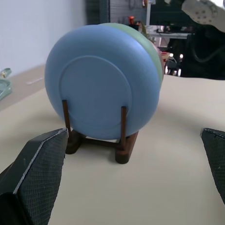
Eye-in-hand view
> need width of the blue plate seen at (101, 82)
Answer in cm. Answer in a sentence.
It measures about 16.7cm.
